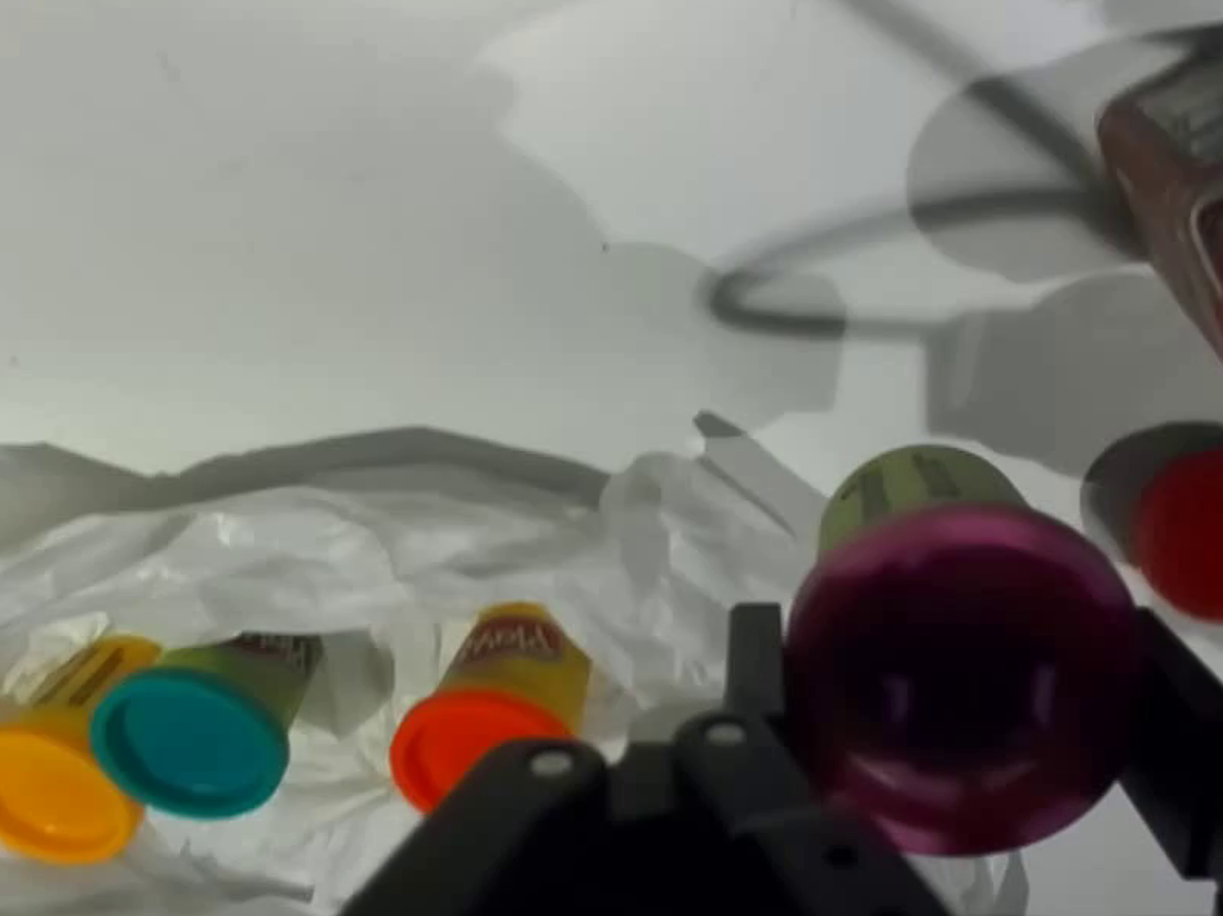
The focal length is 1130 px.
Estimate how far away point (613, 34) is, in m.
0.251
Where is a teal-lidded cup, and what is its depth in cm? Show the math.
Position in the image: (190, 722)
Edge pixels: (118, 686), (287, 739)
Apparent size = √((287 − 118)² + (739 − 686)²) = 177 px
Real size ≈ 4.4 cm
Distance from the camera = focal length × real size / apparent size = 1130 × 4.4 / 177 = 28.1 cm
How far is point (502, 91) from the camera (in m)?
0.259
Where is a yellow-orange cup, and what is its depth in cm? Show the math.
Position in the image: (39, 799)
Edge pixels: (40, 860), (60, 667)
Apparent size = √((60 − 40)² + (860 − 667)²) = 194 px
Real size ≈ 5.6 cm
Distance from the camera = focal length × real size / apparent size = 1130 × 5.6 / 194 = 32.6 cm
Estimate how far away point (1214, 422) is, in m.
0.289
